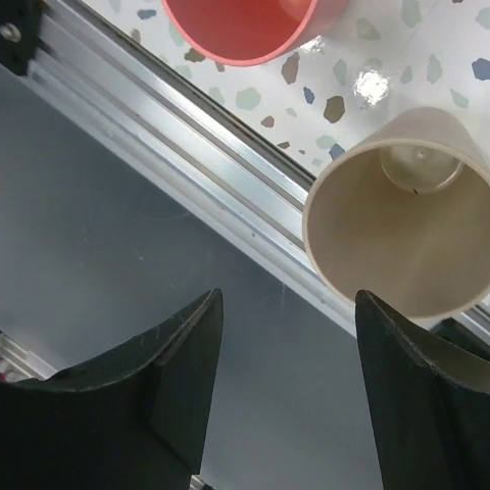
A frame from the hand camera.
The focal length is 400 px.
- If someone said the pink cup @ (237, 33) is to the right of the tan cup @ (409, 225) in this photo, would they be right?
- no
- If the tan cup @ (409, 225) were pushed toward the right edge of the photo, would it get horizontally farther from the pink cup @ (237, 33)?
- yes
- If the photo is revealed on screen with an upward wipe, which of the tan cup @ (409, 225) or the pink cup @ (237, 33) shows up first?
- the tan cup
